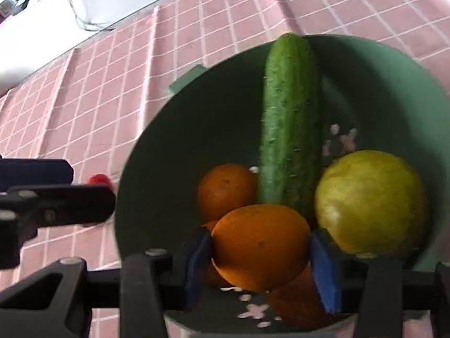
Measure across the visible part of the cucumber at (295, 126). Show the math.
True span: about 3.6 cm
Edges: (261, 125), (322, 128)
Span in pixels = sqrt((322 - 261)^2 + (128 - 125)^2) = 61 px
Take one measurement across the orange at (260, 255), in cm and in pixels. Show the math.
True span: about 3.2 cm
Edges: (260, 204), (260, 291)
Span in pixels = 291 - 204 = 87 px
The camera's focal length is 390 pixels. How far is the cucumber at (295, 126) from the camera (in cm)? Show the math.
Distance = focal length * true span / span in pixels = 390 * 3.6 / 61 = 23.0 cm
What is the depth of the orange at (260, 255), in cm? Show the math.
Distance = focal length * true span / span in pixels = 390 * 3.2 / 87 = 14.3 cm
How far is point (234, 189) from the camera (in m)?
0.26
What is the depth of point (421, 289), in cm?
8.3
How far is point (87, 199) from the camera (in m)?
0.17
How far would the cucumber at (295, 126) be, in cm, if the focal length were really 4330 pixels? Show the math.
Distance = focal length * true span / span in pixels = 4330 * 3.6 / 61 = 255.5 cm
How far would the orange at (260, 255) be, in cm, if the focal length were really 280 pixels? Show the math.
Distance = focal length * true span / span in pixels = 280 * 3.2 / 87 = 10.3 cm
